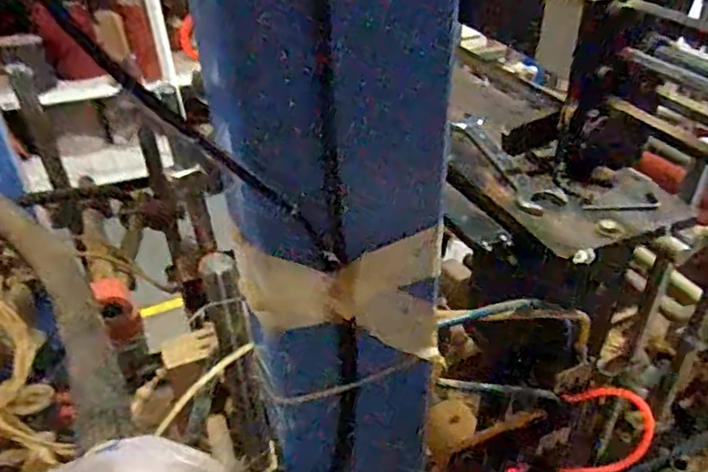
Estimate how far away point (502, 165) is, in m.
0.575
